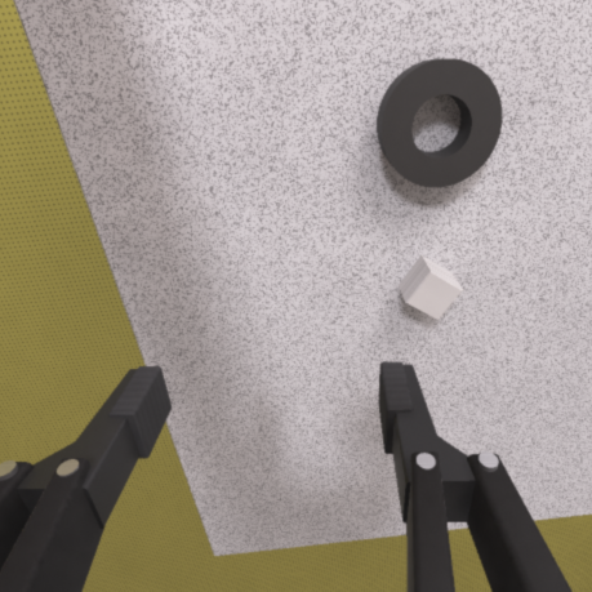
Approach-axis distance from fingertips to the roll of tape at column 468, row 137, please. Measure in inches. About 5.0 in.
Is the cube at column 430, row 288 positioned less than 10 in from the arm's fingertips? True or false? True.
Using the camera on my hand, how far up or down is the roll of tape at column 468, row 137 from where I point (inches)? 2.3 in up.
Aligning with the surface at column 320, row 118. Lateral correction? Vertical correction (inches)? 0.5 in to the right / 2.6 in up.
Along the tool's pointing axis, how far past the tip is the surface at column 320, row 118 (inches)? About 5.6 in.
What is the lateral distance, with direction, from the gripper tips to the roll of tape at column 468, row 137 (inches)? 3.6 in to the right.
